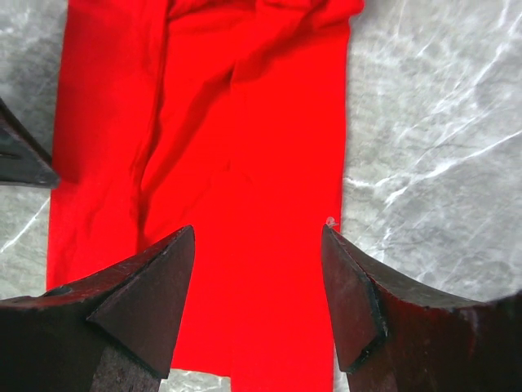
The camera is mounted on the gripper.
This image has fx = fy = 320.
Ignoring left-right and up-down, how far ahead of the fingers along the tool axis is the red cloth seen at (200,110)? Roughly 149mm ahead of the tips.
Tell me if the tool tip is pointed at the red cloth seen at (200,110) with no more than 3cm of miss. No.
